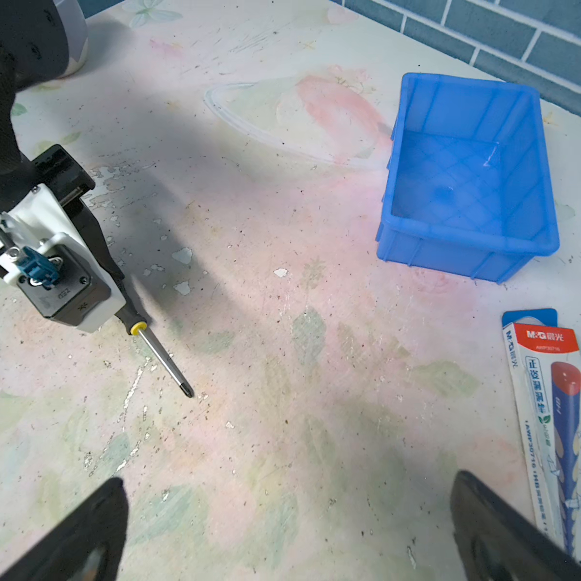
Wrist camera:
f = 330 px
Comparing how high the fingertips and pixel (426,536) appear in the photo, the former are higher.
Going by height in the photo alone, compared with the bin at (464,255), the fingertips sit lower.
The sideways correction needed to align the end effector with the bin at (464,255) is 15.9 cm right.
